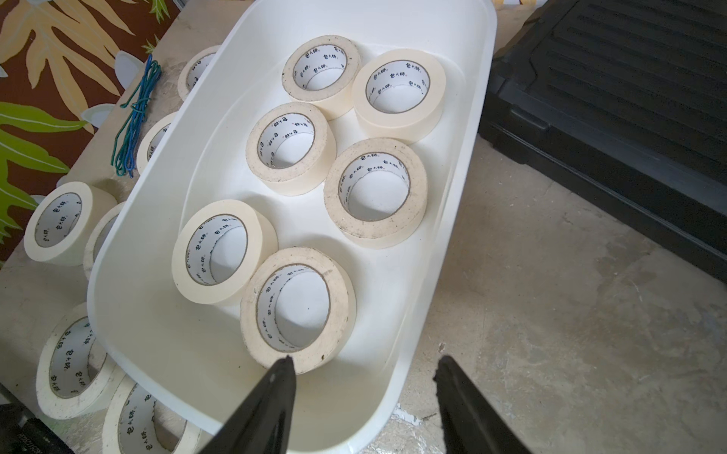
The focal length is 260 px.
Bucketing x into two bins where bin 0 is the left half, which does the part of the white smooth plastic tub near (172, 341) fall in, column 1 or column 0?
column 0

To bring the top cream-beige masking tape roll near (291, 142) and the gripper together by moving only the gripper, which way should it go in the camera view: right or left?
left

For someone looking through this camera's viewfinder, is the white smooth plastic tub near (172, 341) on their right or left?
left

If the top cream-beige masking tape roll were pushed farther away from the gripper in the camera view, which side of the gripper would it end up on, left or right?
left

